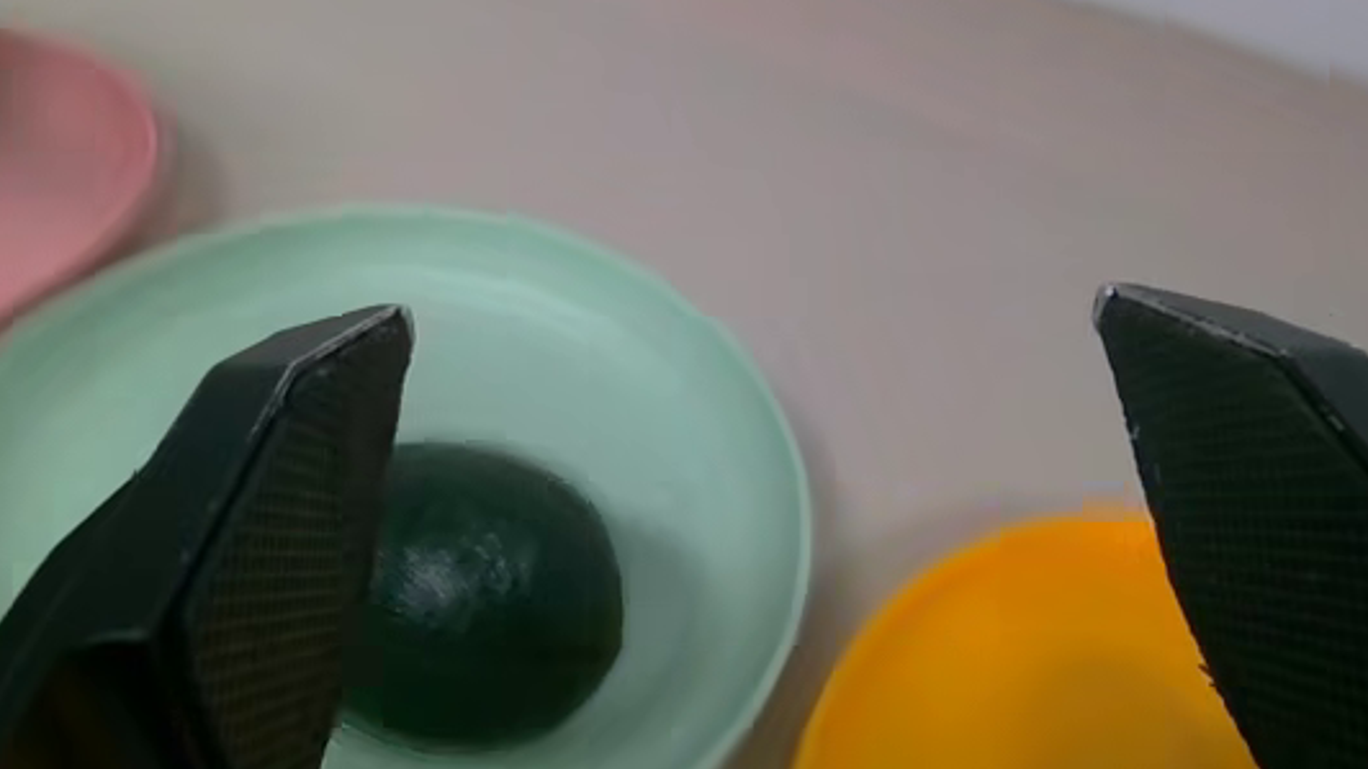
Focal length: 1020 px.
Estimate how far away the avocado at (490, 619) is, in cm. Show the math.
True size ≈ 5.1 cm
Endpoints: (462, 747), (526, 461)
Apparent size = √((526 − 462)² + (747 − 461)²) = 293 px
Depth = focal length × true size / apparent size = 1020 × 5.1 / 293 = 17.8 cm
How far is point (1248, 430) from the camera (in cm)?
7.7
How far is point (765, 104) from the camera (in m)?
0.41
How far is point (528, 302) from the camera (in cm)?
28.0
